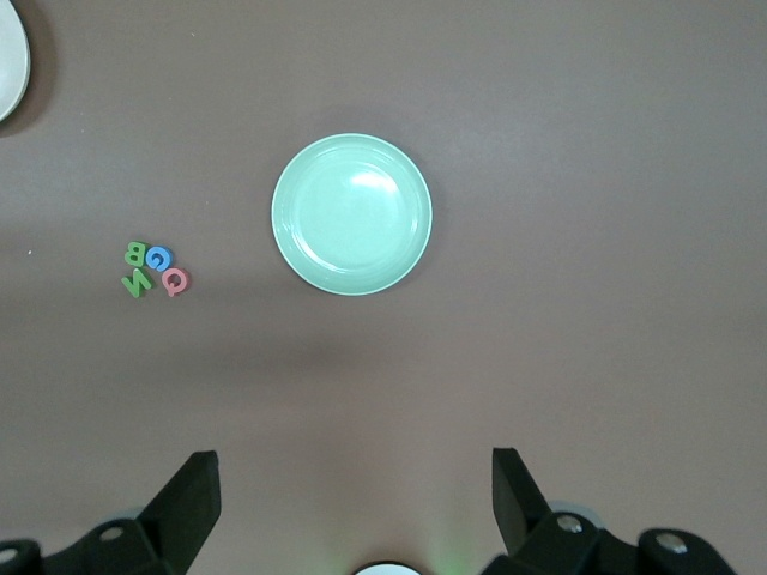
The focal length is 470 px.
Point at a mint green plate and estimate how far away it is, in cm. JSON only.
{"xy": [352, 203], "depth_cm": 59.2}
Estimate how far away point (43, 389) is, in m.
0.64
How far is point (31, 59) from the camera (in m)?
0.56
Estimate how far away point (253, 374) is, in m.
0.64
